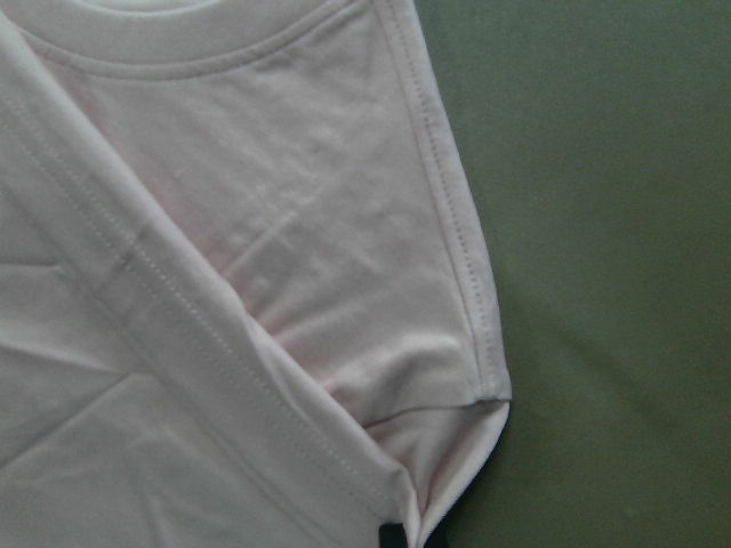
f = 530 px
At what distance from the camera does point (402, 143) appear? Reply in plain English. -> The distance from the camera to point (402, 143) comes out to 16.6 cm.
What is the distance between the camera and point (384, 386)? Reply in plain English. -> Judging by eye, point (384, 386) is 15.8 cm from the camera.
So how far away from us is point (409, 530) in this picture? Reply in plain English. -> Along the camera's viewing axis, point (409, 530) is 15.0 cm out.
What's the depth of point (75, 252) in this frame? Reply in plain English. -> From the viewpoint of this photo, point (75, 252) is 16.5 cm away.
Please give distance of point (402, 143) from point (75, 252). Reply in plain English. -> distance from point (402, 143) to point (75, 252) is roughly 10.8 cm
how far away is point (548, 509) from the camera in this shot
Reply in plain English. -> Point (548, 509) has a depth from the camera of 15.6 cm.
distance camera point (395, 367)
Reply in plain English. -> From the viewpoint of this photo, point (395, 367) is 15.8 cm away.
From the camera, how far is point (423, 220)? Reply in plain English. -> The range from the camera to point (423, 220) is 16.4 cm.
